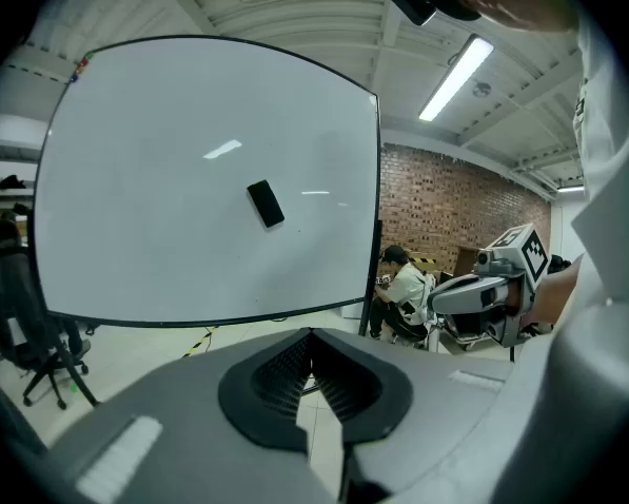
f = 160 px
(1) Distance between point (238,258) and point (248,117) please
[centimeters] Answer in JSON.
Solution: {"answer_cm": 37.5}
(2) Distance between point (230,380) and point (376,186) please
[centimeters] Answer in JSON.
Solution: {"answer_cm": 66.5}
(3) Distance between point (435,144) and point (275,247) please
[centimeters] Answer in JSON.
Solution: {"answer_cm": 354.4}
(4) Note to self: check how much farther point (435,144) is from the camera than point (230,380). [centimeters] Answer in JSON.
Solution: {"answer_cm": 214.5}
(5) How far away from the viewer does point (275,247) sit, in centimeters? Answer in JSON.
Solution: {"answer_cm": 41.9}
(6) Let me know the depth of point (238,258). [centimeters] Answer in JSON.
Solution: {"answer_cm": 37.6}
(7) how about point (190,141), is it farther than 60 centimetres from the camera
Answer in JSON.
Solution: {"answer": false}
